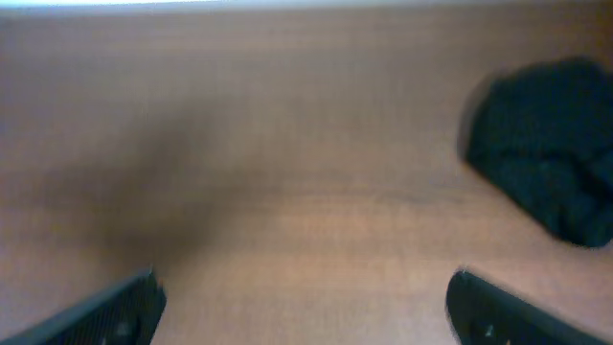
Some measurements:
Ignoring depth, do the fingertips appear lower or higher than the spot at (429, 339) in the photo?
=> In the photo, the fingertips appear higher than the spot at (429, 339).
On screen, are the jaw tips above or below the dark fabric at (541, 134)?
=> The jaw tips appear below the dark fabric at (541, 134) in the photo.
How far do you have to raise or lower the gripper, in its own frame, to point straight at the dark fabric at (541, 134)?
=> You'd move 3.4 cm down.
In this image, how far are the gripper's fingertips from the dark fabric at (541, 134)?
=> The dark fabric at (541, 134) is 37.2 cm away.
